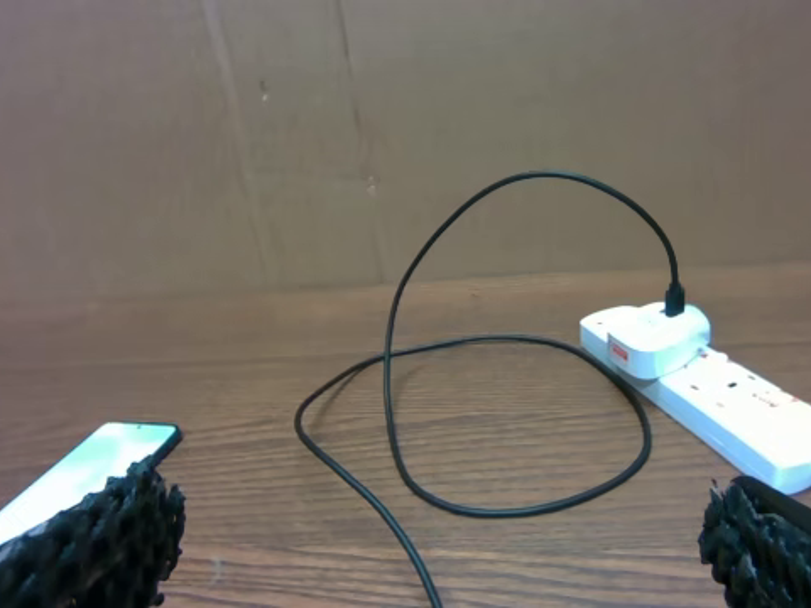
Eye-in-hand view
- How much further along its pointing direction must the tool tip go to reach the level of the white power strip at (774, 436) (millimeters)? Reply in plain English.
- Along the gripper's pointing direction, the white power strip at (774, 436) lies ahead of the fingertips by 187 millimeters.
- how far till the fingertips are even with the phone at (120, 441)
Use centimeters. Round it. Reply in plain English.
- In the pointing direction, the distance still to close between the jaws and the phone at (120, 441) is 26 centimeters.
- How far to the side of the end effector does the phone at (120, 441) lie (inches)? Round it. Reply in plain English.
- I need to move sideways to line up with the phone at (120, 441), and the move is 10 inches left.
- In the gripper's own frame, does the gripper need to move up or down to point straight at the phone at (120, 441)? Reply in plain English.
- In the gripper's frame, the vertical direction toward the phone at (120, 441) is down.
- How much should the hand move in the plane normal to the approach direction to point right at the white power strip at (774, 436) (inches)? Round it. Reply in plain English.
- To line the gripper up with the white power strip at (774, 436) in its own frame, it should move 7 inches right and 5 inches down.
